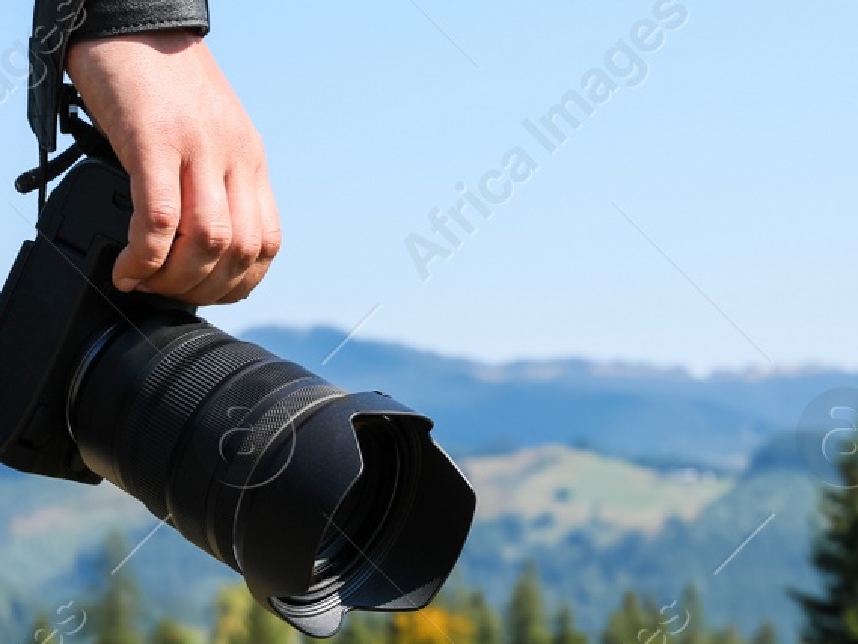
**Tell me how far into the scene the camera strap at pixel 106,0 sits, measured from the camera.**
around 92.6 cm

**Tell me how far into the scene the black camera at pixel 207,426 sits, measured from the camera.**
around 94.4 cm

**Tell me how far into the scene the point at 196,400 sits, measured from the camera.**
around 94.9 cm

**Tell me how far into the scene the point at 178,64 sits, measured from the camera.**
around 93.7 cm

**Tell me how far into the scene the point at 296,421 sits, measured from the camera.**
around 93.6 cm

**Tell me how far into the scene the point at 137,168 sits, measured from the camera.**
around 91.0 cm

